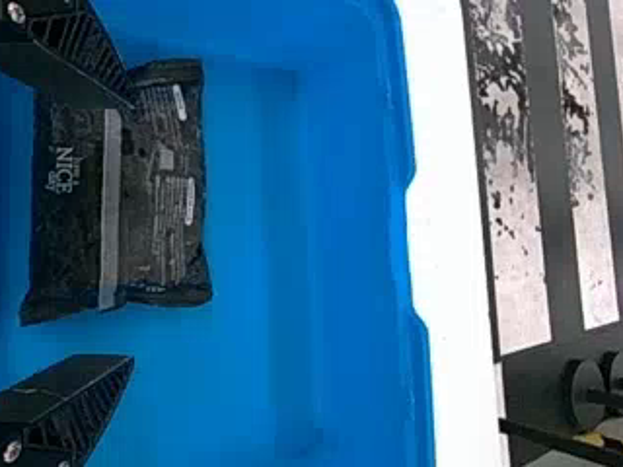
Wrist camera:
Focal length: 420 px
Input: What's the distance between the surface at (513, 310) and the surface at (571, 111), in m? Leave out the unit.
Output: 1.175
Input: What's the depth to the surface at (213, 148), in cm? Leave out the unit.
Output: 25.6
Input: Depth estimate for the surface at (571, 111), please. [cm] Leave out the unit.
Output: 223.6
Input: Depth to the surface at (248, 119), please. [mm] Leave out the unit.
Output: 273
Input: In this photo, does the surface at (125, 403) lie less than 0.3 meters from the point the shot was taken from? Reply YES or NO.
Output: YES
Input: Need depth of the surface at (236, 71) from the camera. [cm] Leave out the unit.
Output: 27.0
